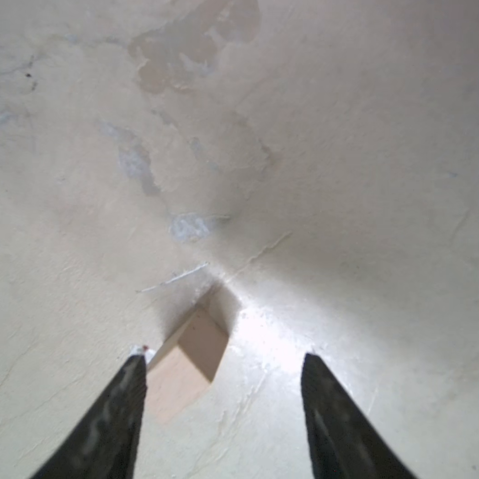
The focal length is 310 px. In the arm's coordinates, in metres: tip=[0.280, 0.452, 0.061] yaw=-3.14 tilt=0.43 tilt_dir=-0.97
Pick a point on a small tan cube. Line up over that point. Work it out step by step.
Small tan cube: pixel (182, 370)
Going straight down, the gripper lands at: (246, 310)
Offset right in the picture ≈ -0.020 m
Offset up in the picture ≈ -0.012 m
Picture right, in the arm's axes = (cos(yaw), sin(yaw)) = (cos(-3.14), sin(-3.14)) = (-1.000, -0.002)
Picture up, in the arm's axes = (-sin(yaw), cos(yaw)) = (0.002, -1.000)
Move = offset right * picture right + offset up * picture up = -0.020 * (-1.000, -0.002) + (-0.012) * (0.002, -1.000) = (0.020, 0.012) m
Target = tip + move = (0.280, 0.452) + (0.020, 0.012) = (0.300, 0.464) m
Distance to move = sqrt(0.020^2 + 0.012^2) = 0.023 m
Lined up before the move (within 0.02 m)? 0.023 >= 0.02, so no
